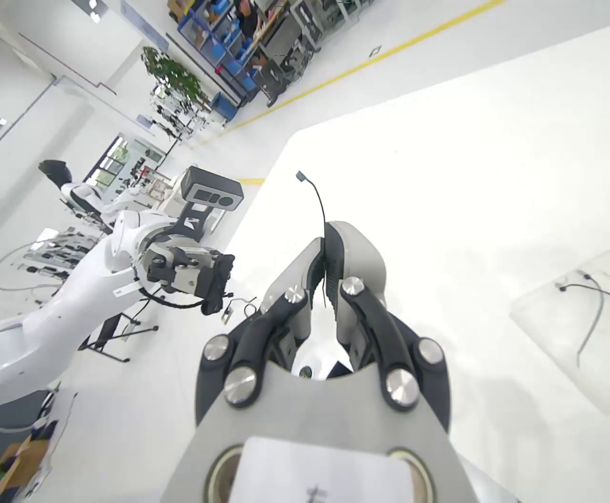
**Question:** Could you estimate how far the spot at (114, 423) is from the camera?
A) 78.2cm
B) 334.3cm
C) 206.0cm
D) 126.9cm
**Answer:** C)

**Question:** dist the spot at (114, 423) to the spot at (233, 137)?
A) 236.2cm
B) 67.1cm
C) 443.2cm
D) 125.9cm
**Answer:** C)

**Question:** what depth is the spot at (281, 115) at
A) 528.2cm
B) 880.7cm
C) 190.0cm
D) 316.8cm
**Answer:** D)

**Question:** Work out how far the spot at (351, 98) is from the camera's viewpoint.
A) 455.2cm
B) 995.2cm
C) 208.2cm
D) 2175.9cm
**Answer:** C)

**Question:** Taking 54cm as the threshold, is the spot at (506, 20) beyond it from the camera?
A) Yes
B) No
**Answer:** A)

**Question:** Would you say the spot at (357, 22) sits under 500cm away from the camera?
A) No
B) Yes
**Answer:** B)

